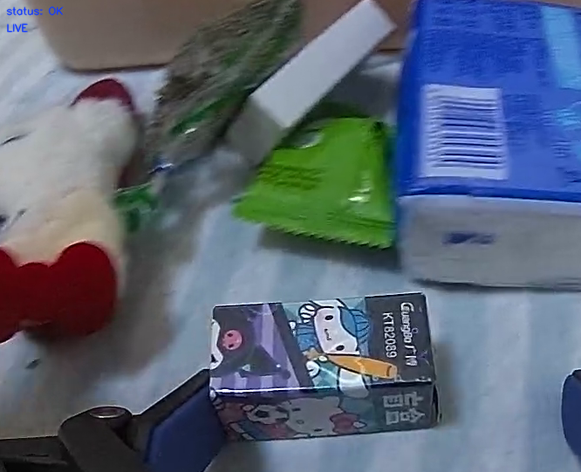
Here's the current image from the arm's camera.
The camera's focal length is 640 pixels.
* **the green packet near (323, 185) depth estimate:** 18.8 centimetres
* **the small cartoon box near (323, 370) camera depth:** 12.6 centimetres
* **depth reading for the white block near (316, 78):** 19.8 centimetres
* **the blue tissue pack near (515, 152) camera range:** 15.5 centimetres
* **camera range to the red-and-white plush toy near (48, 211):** 15.7 centimetres
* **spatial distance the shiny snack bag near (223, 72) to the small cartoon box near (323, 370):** 10.2 centimetres
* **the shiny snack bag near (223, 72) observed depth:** 19.1 centimetres
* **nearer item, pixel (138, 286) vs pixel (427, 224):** pixel (427, 224)
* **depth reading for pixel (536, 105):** 16.6 centimetres
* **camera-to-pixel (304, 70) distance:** 19.8 centimetres
